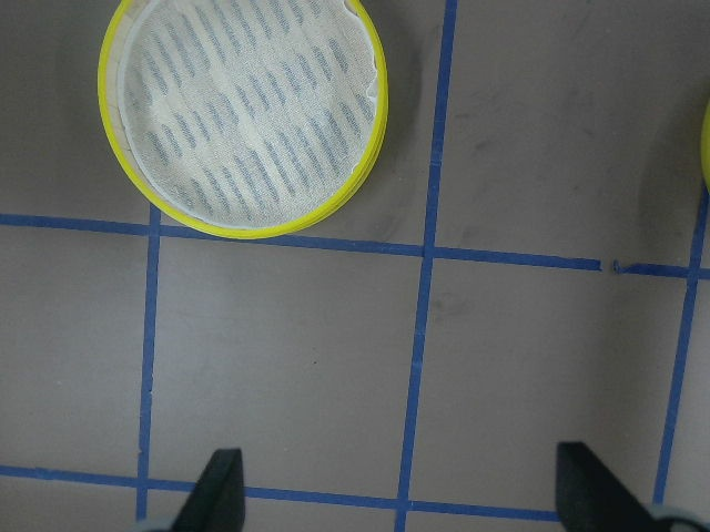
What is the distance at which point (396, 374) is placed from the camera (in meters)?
0.468

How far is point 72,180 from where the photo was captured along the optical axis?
453mm

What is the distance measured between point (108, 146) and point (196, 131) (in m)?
0.089

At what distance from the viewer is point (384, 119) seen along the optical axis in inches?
16.17

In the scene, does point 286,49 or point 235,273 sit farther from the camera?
point 235,273

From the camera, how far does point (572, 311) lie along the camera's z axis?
46.1 centimetres

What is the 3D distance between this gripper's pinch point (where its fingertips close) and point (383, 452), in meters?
0.337

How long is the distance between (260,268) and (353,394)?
0.468 ft

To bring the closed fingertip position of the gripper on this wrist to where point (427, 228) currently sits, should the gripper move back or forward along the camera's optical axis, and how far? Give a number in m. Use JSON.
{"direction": "forward", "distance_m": 0.294}

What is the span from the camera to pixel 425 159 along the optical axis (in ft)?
1.467

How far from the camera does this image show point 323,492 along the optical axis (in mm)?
481

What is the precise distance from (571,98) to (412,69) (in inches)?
5.50

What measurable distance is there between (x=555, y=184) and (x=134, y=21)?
14.55 inches

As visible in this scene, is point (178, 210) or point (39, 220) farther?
point (39, 220)

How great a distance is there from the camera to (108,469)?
48.1 centimetres

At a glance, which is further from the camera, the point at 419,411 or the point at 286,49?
the point at 419,411

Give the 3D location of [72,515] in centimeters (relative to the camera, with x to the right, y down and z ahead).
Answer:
(-27.6, 24.2, 48.6)

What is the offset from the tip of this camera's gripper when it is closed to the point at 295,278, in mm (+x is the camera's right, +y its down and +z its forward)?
(-70, -46, 300)

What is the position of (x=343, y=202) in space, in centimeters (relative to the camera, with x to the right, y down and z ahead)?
(-1.5, -5.0, 42.7)

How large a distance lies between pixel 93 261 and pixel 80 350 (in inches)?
3.34

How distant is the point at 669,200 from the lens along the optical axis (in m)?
0.449

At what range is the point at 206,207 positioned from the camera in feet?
1.413

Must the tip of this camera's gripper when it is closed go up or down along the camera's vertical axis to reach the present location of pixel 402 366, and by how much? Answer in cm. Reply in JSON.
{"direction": "down", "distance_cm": 3.5}

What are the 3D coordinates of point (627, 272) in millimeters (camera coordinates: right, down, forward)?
(236, 8, 456)

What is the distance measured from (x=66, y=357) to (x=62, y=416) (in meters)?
0.057
